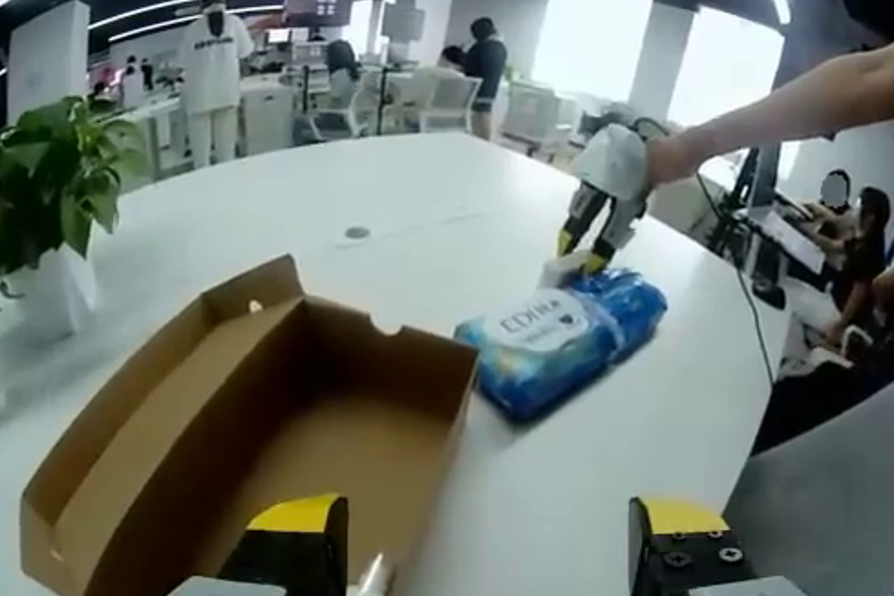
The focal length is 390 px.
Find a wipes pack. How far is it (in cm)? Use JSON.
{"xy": [545, 346], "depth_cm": 33.0}
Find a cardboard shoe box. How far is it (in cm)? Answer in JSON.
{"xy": [269, 395], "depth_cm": 27.0}
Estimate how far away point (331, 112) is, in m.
2.400
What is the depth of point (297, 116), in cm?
245.2
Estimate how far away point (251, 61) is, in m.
3.536
